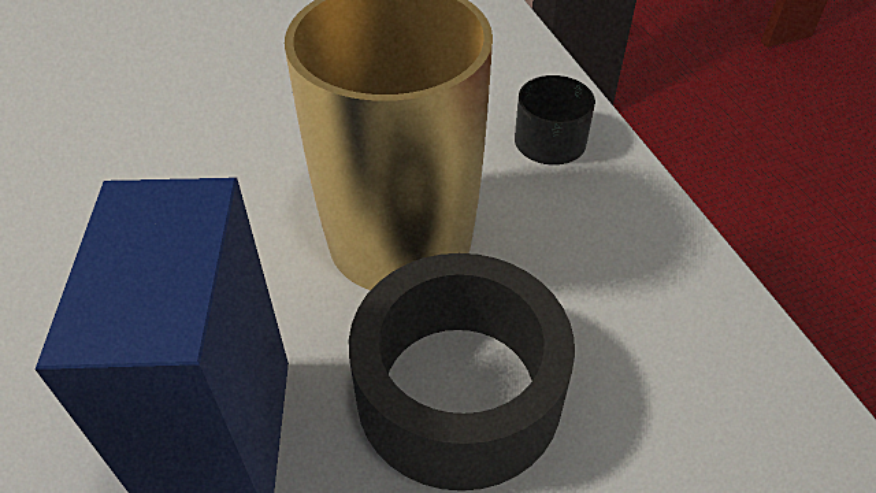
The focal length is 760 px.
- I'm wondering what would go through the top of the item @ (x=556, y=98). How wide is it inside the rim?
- approx. 5 cm
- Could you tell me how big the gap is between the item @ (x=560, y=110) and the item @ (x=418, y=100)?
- approx. 6 cm
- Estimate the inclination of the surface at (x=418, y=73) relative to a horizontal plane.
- approx. 89 deg
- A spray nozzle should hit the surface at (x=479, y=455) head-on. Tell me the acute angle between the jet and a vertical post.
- approx. 90 deg
